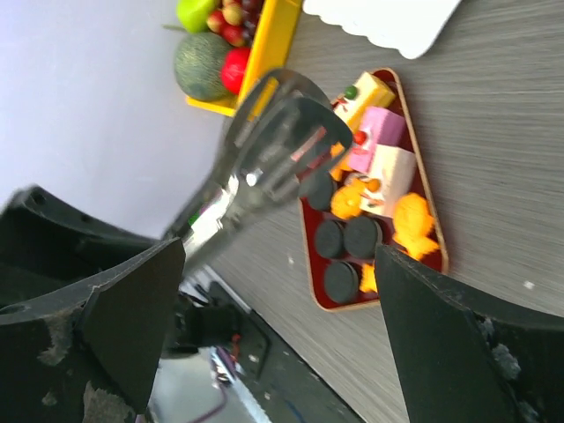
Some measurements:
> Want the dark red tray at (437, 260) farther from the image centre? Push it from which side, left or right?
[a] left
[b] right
a
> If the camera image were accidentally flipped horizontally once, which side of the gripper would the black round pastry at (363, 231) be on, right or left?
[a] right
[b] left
b
